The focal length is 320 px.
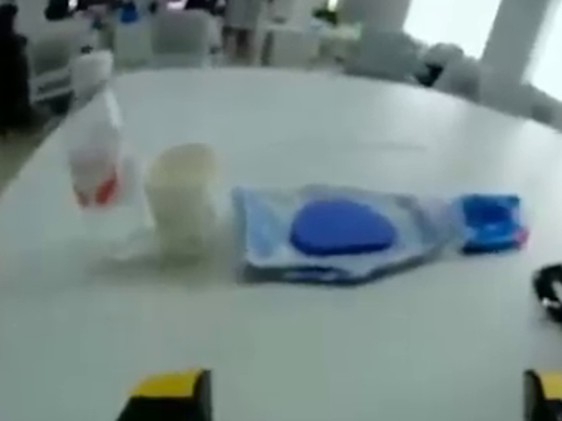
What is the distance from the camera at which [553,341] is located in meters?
0.205

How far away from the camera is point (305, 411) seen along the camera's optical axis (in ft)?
0.565

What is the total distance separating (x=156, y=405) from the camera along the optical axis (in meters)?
0.086

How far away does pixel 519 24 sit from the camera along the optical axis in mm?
1865

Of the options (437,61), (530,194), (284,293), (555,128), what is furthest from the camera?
(437,61)

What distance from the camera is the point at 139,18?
3141mm

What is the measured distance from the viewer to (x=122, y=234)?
0.296m

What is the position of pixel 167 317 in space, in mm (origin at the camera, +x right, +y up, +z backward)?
(-92, -78, -225)

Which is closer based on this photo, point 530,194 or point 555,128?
point 530,194

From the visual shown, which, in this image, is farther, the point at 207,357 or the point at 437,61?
the point at 437,61

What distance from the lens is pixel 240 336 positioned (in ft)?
0.710

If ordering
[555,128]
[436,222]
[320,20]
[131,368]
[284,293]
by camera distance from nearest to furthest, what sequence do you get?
[131,368] < [284,293] < [436,222] < [555,128] < [320,20]

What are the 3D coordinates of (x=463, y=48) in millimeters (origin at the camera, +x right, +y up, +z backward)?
(1544, 1565, -2286)

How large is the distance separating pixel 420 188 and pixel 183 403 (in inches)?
16.51

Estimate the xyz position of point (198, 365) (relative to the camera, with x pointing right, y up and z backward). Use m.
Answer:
(-0.062, -0.102, -0.196)

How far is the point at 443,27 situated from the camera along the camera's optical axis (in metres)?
2.973

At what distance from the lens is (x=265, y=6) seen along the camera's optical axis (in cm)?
220.7

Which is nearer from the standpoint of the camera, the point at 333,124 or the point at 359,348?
the point at 359,348

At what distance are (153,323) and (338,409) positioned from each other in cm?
14.8

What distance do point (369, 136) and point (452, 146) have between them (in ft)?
0.657

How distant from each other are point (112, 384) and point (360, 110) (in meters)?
0.694

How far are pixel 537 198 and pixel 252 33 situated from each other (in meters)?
2.477

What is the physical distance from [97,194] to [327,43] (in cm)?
303.6
